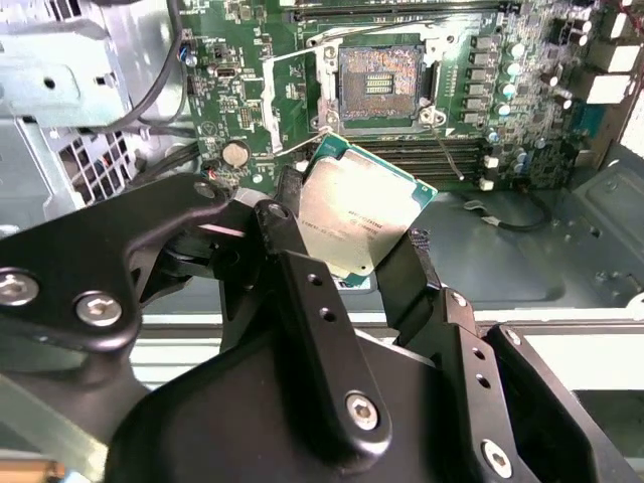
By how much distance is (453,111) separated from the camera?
29.9 cm

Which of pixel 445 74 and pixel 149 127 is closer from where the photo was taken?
pixel 445 74

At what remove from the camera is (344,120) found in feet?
0.991

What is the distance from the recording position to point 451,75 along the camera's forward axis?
0.931ft

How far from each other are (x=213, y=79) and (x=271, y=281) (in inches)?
9.66

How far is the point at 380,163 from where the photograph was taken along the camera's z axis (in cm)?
13.7

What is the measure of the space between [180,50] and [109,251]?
0.773 ft

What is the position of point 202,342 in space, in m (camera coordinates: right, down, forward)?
(-0.069, 0.060, 0.232)

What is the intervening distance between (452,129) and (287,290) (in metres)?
0.267

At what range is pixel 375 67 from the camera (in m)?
0.280

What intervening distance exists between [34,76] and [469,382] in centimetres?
25.5

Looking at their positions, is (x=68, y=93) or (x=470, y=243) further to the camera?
(x=470, y=243)

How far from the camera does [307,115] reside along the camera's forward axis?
0.304m

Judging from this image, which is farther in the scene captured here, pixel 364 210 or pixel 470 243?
pixel 470 243

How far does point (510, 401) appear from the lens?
0.103 metres

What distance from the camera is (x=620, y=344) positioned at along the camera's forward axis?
0.731 feet

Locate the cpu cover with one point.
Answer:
(269, 97)

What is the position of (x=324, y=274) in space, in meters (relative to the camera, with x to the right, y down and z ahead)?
(0.001, 0.008, 0.092)
